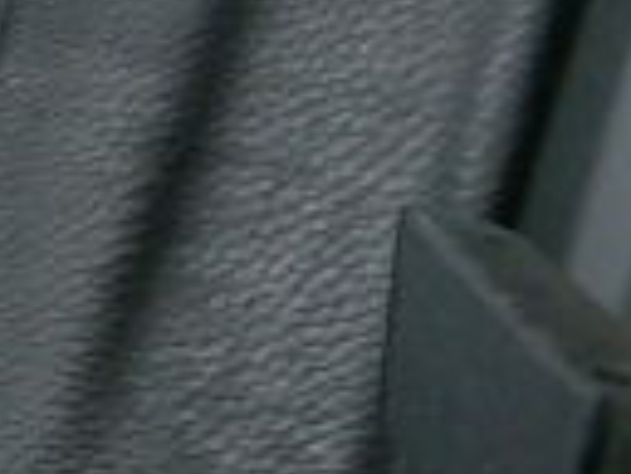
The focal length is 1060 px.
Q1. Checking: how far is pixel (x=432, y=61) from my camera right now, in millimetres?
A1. It's 161 mm away.

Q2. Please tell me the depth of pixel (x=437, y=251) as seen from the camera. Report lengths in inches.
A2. 3.8 in, roughly.

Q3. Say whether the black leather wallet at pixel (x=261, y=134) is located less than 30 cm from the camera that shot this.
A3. yes

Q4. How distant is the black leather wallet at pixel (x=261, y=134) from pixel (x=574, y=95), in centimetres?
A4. Around 4.7 cm.

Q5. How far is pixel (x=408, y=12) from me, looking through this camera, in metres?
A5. Roughly 0.162 m from the viewpoint.

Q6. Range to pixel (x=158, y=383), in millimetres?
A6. Somewhere near 165 mm.

